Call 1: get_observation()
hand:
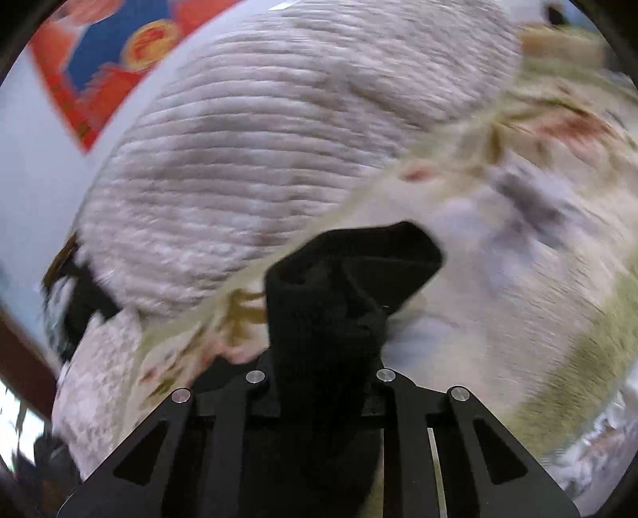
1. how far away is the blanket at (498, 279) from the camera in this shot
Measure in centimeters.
It's about 16.2 cm away.
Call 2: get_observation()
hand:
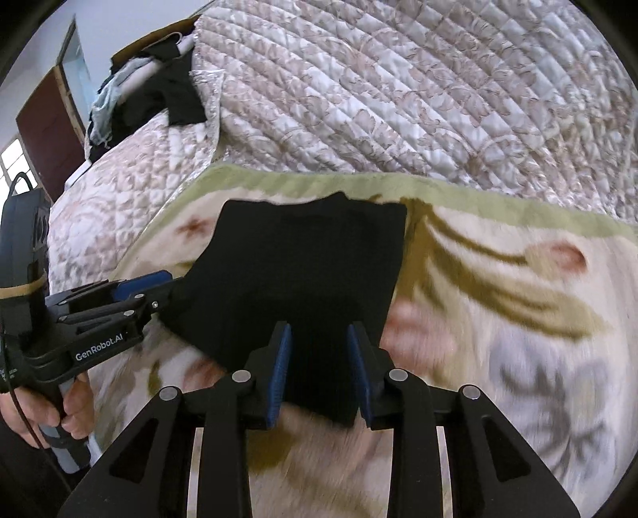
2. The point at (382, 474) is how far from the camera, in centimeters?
Depth: 10.5 cm.
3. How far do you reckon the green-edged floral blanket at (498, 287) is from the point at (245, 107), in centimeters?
45.6 cm or so.
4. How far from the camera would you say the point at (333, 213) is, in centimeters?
Close to 23.1 cm.
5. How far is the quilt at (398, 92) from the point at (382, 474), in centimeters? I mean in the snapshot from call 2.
It comes to 41.2 cm.
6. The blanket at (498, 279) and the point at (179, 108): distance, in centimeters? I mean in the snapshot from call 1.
Best guess: 57.8 cm.
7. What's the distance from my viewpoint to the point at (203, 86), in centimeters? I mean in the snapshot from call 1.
34.3 cm or so.
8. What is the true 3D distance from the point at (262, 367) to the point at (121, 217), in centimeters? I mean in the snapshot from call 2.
Somewhere around 38.7 cm.
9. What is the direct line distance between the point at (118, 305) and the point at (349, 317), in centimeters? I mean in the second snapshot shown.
Roughly 15.5 cm.
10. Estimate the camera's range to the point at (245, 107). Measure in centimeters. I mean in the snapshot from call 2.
It's about 35.8 cm away.
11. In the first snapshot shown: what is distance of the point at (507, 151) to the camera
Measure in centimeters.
It's roughly 23.7 cm from the lens.
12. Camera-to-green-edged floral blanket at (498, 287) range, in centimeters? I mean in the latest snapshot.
17.1 cm, roughly.
